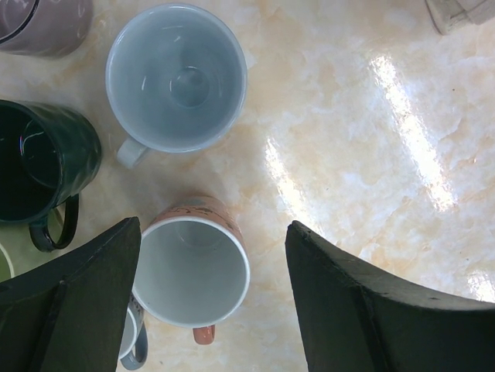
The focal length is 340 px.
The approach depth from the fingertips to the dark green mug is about 14 cm.
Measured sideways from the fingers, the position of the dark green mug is 17 cm left.
